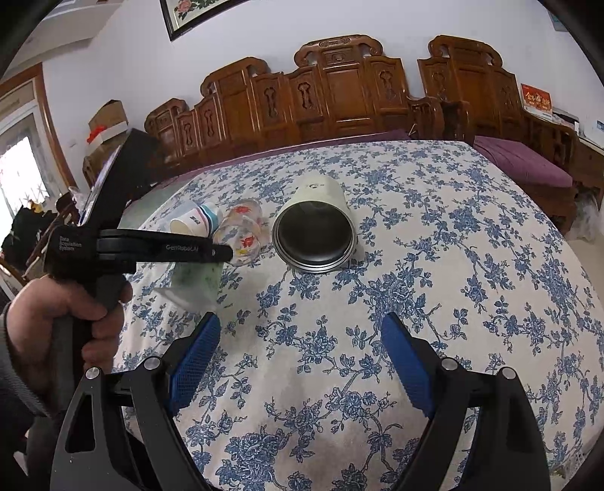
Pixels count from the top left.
Going straight from the green cup at pixel (196, 281) to the spot at pixel (161, 199) covers 748 mm.
Going straight from the spot at pixel (330, 170) to the blue-flowered tablecloth at pixel (453, 264) covers 380 mm.
Going straight from the spot at pixel (308, 101) to the spot at pixel (267, 78) covers 323 mm.
Going straight from the spot at pixel (363, 297) to the spot at pixel (324, 442) covers 147 mm.
Out of the spot at pixel (330, 170) and the blue-flowered tablecloth at pixel (453, 264), the one further from the camera is the spot at pixel (330, 170).
The z-distance from the camera to the green cup at pixel (196, 281) is 199 mm.
Between the spot at pixel (161, 199) and the spot at pixel (267, 78), the greater distance from the camera belongs to the spot at pixel (267, 78).
In camera coordinates, the spot at pixel (363, 297) has a depth of 232 mm.
